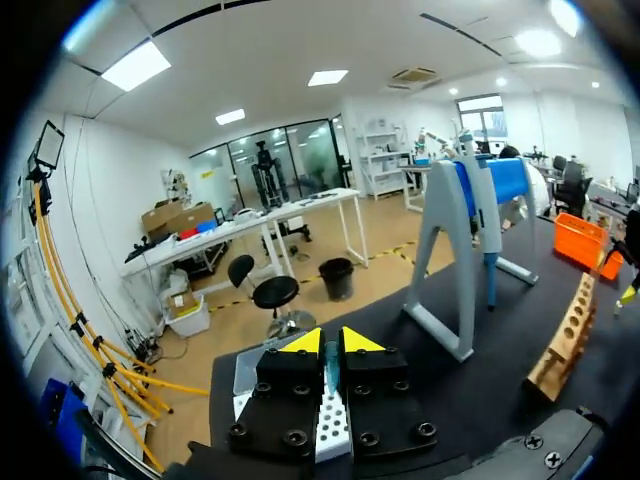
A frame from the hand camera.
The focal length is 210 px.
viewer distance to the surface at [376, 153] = 4.28 m
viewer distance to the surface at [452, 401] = 0.19 m
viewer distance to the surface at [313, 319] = 1.52 m
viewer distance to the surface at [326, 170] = 5.70 m
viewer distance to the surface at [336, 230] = 3.23 m
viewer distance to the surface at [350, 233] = 2.97 m
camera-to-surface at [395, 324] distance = 0.36 m
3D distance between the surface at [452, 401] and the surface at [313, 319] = 1.39 m
